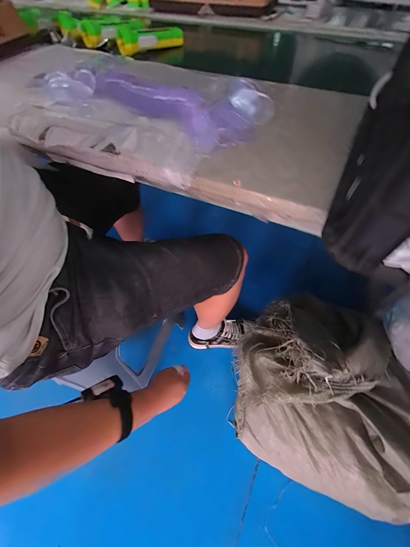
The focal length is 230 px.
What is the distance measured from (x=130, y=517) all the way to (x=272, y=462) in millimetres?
458

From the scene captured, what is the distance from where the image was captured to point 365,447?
1.826 ft

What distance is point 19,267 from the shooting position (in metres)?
0.269

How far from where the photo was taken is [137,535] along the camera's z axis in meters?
0.676

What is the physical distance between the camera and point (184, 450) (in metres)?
0.784

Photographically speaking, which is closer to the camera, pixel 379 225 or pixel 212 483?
pixel 379 225

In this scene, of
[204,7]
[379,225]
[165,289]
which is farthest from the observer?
[204,7]

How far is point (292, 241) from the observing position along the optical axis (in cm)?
88.2

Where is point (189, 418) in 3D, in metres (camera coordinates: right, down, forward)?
(-0.055, 0.510, 0.825)

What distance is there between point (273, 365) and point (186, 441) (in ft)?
1.456

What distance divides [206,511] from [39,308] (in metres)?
0.792

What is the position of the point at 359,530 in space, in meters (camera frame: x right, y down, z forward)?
(0.459, 0.765, 0.697)

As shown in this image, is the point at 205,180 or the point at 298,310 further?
the point at 298,310

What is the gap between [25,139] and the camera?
14.58 inches

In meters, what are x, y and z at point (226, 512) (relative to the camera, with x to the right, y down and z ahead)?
(0.061, 0.692, 0.680)

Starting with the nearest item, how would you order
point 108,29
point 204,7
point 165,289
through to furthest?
point 165,289 < point 108,29 < point 204,7

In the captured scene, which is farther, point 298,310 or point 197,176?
point 298,310

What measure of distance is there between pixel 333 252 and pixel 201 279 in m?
0.247

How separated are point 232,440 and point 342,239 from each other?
2.624 ft

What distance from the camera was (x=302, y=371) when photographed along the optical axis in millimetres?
573

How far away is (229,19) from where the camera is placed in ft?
2.326

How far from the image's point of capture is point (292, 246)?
2.927ft

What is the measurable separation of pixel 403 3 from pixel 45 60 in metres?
0.903
